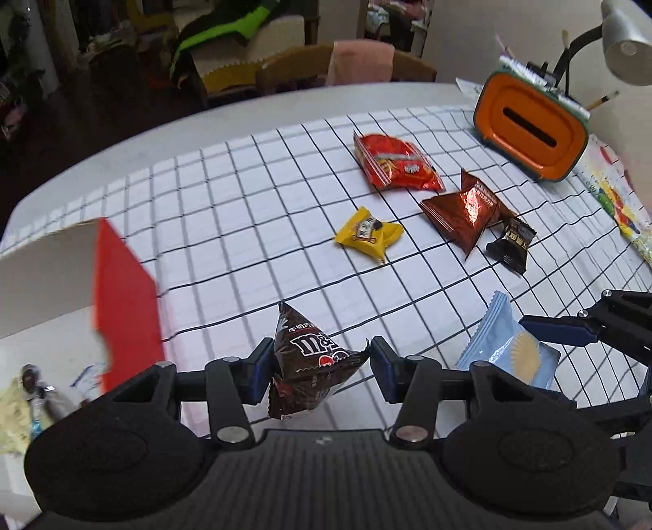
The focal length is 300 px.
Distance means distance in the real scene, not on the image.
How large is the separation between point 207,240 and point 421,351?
238mm

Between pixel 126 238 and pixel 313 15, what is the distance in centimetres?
189.9

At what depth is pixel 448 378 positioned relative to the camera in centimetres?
8.7

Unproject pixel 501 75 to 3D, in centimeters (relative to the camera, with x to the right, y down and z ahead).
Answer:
(26.6, -29.3, 32.6)

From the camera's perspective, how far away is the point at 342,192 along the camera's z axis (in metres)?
0.35

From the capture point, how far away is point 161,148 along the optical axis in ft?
1.26

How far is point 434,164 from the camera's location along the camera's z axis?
1.283ft

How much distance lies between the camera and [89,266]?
8.38 inches

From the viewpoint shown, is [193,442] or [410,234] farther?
[410,234]

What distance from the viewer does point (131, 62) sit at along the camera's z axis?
7.037 feet

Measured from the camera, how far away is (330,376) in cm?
12.6

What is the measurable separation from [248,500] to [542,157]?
1.756 feet

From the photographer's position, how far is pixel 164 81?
177.8 cm

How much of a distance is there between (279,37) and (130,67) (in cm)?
212.9

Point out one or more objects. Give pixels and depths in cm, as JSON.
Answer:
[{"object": "red box", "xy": [126, 294], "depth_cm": 19.5}]

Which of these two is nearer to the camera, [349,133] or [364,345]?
[364,345]

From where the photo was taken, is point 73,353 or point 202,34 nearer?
point 73,353

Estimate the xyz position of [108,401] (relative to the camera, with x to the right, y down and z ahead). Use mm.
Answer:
(-57, 35, 61)
